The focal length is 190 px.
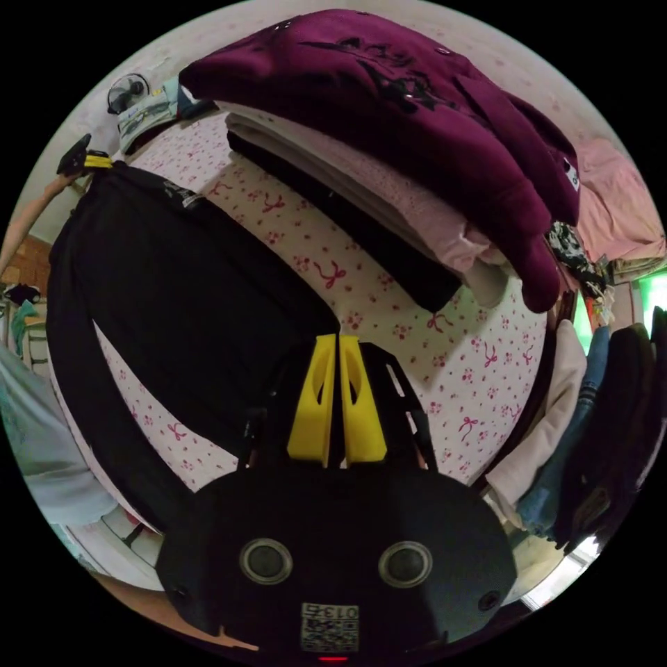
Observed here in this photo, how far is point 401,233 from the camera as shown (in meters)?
0.12

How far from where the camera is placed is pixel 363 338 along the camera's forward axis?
0.18 meters

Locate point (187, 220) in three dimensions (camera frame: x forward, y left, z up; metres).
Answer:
(0.157, 0.165, 0.132)

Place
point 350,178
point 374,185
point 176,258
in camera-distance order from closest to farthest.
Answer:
point 374,185
point 350,178
point 176,258

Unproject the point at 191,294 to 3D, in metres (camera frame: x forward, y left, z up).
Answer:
(0.155, 0.138, 0.042)

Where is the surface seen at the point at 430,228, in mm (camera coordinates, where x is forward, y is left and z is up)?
(76, -44, 51)

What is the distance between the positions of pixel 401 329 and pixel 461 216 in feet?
0.40

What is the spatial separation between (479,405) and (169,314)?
0.35 m

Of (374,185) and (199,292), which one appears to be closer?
(374,185)

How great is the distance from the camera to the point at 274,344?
15.9 centimetres

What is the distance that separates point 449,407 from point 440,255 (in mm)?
164

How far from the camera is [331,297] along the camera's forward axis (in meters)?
0.17

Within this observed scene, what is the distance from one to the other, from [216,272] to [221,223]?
2.06 inches

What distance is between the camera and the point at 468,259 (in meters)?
0.07

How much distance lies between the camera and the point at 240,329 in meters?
0.16

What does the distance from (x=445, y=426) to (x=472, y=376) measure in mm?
61

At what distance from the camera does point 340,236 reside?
0.579ft

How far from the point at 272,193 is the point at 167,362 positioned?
21.3cm

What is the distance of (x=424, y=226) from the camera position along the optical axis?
79 mm

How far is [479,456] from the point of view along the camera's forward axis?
0.587 feet

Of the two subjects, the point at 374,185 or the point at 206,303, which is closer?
the point at 374,185

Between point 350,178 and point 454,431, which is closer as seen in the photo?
point 350,178

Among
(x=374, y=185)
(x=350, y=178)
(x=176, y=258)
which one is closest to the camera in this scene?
(x=374, y=185)
